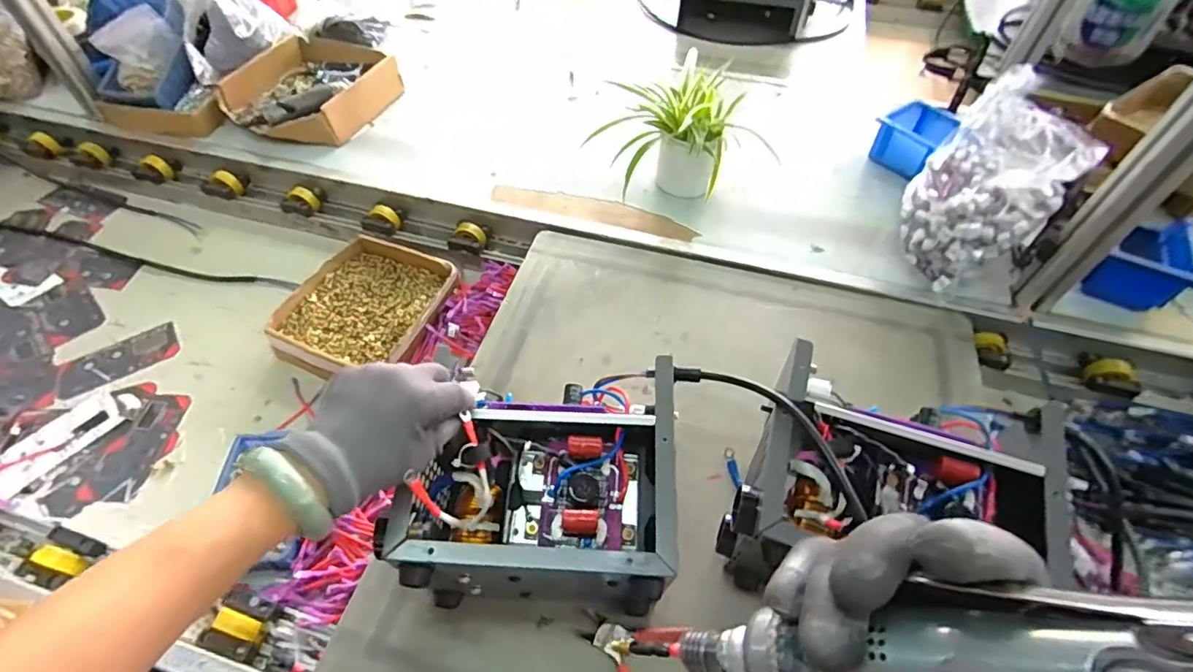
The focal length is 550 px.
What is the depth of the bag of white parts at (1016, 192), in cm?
70.3
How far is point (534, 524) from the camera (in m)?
0.404
